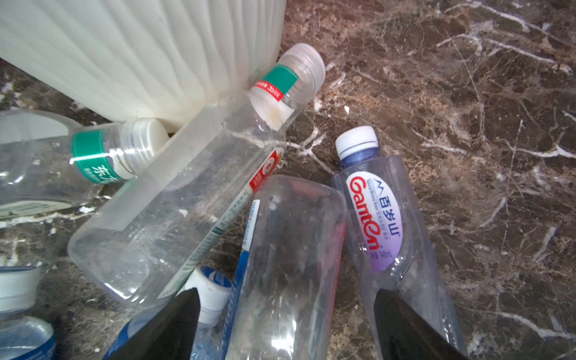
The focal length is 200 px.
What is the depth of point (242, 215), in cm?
18.1
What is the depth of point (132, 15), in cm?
8.4
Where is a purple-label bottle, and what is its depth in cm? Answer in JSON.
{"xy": [380, 218], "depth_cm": 13.2}
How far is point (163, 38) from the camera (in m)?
0.098
